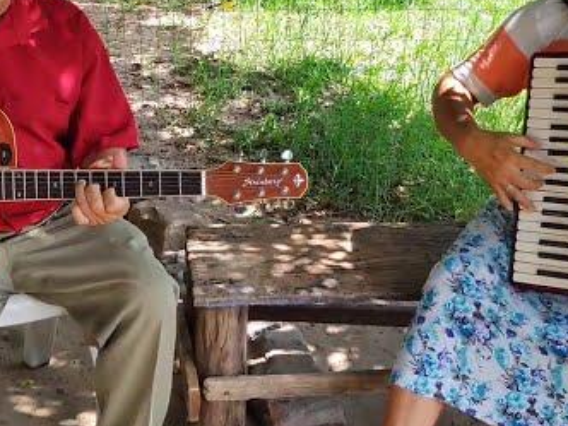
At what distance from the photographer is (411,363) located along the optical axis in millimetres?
2597

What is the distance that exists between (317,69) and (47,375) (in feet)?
9.20

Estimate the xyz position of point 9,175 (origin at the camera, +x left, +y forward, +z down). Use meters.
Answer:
(0.72, 2.57, -0.10)

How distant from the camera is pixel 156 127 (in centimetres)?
511

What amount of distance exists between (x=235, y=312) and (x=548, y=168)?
91 centimetres

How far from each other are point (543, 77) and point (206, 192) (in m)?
0.89

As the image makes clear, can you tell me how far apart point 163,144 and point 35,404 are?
1.98 meters

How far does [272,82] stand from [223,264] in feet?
9.75

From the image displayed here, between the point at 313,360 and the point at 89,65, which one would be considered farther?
the point at 313,360

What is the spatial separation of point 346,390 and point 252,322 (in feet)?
3.07

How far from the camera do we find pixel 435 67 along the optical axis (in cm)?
552

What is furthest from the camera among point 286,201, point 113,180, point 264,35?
point 264,35

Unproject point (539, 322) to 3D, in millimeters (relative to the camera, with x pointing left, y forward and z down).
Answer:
(-651, 2599, 277)

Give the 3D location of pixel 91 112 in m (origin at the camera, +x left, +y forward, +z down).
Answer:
(0.54, 2.76, -0.28)

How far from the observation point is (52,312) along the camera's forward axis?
110 inches

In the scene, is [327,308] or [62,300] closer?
[62,300]

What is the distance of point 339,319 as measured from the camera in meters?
3.23

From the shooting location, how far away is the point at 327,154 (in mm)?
4787

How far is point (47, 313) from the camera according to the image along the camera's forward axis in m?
2.82

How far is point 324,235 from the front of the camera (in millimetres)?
3066

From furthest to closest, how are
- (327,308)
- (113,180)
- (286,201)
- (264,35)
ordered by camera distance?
(264,35) > (286,201) > (327,308) > (113,180)

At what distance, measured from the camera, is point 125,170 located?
8.52 feet
